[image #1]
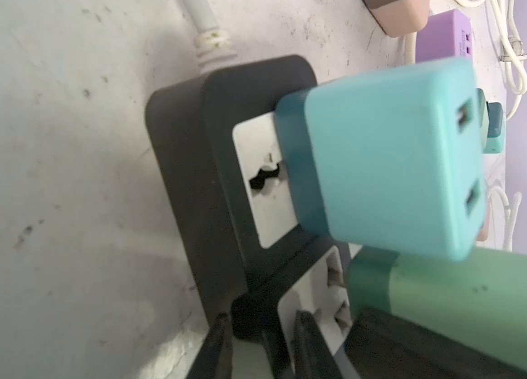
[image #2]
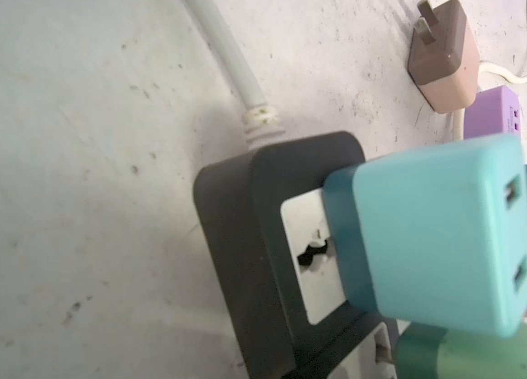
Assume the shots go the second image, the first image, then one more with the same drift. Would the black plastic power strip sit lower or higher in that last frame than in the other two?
higher
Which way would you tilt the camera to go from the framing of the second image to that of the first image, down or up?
down
